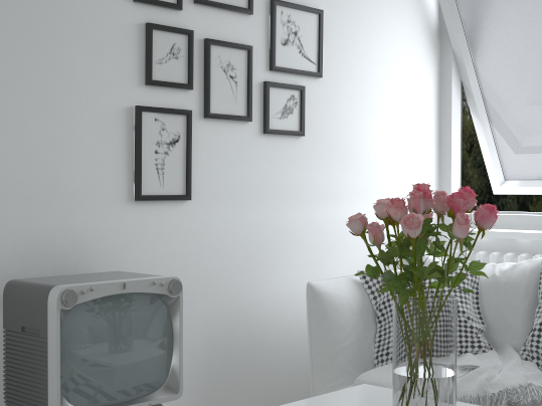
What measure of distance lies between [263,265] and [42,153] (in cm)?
102

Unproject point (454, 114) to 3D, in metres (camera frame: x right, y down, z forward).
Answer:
(0.85, -0.41, 4.14)

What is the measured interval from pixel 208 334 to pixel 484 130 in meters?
1.86

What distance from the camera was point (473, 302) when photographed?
3294 millimetres

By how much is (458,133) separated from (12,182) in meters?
2.30

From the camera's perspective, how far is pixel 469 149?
29.1ft

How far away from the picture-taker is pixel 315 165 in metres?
3.53

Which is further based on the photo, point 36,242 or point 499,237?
point 499,237

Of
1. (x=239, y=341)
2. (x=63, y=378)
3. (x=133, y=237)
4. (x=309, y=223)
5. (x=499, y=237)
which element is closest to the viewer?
(x=63, y=378)

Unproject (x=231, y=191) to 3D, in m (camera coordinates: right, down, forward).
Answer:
(-0.14, -0.04, 3.20)

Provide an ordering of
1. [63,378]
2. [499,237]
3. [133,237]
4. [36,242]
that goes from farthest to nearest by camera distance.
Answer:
[499,237], [133,237], [36,242], [63,378]

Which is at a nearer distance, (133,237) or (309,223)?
(133,237)

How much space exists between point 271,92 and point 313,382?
107 cm

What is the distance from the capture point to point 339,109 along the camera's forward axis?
3.63m

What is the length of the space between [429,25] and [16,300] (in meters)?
2.49

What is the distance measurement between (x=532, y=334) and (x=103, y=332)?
1.57 metres

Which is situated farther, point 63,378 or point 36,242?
point 36,242

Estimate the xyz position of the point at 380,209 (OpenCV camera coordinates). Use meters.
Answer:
(0.28, 0.02, 2.29)

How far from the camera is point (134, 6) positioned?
287 cm

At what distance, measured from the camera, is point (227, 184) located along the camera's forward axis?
3.18 m

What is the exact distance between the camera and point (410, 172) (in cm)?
401

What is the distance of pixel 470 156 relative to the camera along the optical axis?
349 inches

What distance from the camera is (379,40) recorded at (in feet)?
12.6
